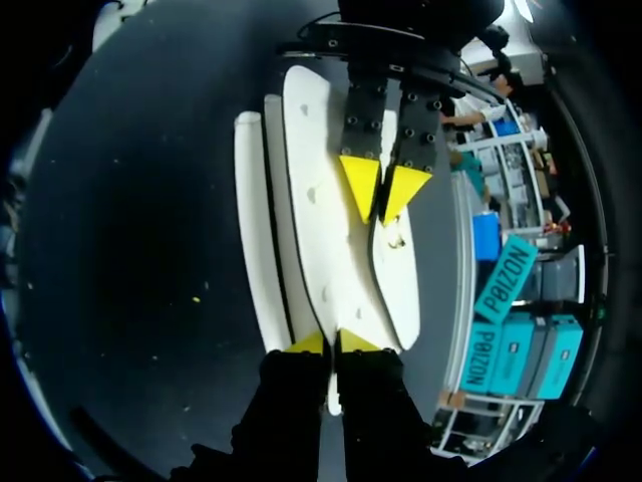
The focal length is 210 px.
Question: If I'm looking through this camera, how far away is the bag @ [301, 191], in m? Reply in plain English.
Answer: The distance between the lens and the bag @ [301, 191] is 0.098 meters.

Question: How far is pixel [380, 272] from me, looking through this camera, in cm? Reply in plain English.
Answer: Relative to the camera, pixel [380, 272] sits at a depth of 13.9 centimeters.

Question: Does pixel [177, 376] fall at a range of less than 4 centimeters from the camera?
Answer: no

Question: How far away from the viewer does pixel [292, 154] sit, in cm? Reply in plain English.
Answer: The estimated depth of pixel [292, 154] from the camera is 9.3 centimeters.

